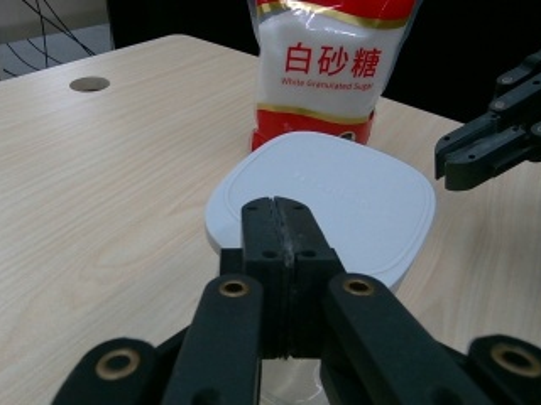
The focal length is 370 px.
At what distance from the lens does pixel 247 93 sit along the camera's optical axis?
497mm

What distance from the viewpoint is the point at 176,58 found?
0.572m

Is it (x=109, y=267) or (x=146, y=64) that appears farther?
(x=146, y=64)

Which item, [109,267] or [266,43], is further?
[266,43]

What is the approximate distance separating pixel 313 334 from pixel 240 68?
1.779 feet

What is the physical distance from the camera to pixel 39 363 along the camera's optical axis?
0.188 m

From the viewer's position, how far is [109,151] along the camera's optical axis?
0.348m

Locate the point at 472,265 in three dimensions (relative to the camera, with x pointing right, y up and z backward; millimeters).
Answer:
(154, -48, -291)

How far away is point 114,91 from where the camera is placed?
0.450 meters

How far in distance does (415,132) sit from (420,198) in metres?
0.356

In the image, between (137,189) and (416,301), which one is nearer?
(416,301)

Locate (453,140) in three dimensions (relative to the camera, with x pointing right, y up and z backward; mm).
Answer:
(105, 36, -219)

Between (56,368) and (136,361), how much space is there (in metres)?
0.175

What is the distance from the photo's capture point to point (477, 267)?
0.291 metres

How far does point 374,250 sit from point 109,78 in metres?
0.485

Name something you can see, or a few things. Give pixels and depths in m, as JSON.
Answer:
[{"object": "lid", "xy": [342, 194], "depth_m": 0.137}, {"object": "sugar bag", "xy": [333, 58], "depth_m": 0.282}]

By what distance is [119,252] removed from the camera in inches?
9.97

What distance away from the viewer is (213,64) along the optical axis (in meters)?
0.565
